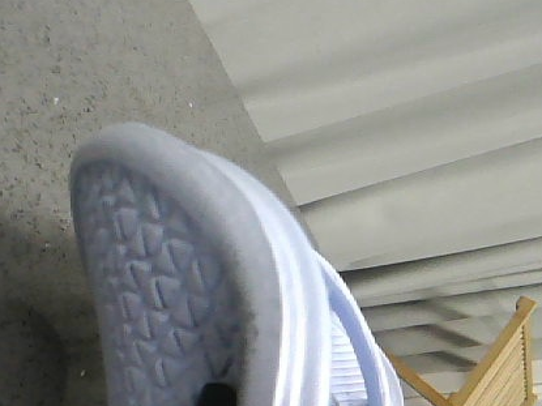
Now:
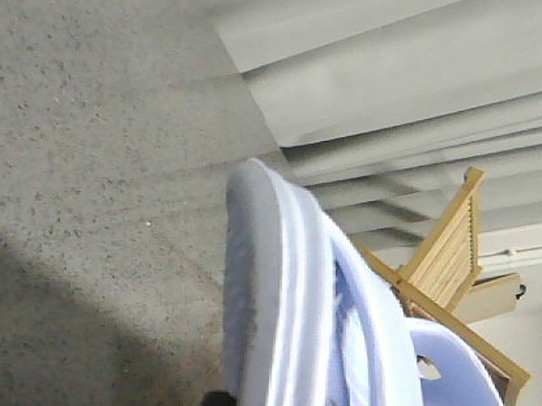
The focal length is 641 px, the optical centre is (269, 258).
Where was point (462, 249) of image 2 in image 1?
[516, 377]
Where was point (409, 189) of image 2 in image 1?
[460, 315]
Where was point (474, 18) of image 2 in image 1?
[520, 162]
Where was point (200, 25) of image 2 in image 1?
[264, 167]
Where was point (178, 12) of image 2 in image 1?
[246, 158]
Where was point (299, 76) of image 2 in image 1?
[353, 209]
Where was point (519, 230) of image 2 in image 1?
out of view
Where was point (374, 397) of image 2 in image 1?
out of view
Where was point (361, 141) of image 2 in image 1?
[411, 268]
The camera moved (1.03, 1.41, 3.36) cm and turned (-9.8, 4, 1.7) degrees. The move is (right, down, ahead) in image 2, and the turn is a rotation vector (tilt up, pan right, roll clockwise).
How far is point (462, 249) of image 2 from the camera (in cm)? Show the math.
In image 1: (516, 377)
Lens distortion: small
Without the rotation = (516, 377) rotated by (9.8, -4, -1.7) degrees = (464, 258)
Shift in y = 258 - 249 = 9 px, too small to triangulate
Depth by eye: about 114.7 cm
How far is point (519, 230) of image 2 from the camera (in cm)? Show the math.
In image 1: out of view, so can't triangulate
Depth by eye: about 126.1 cm
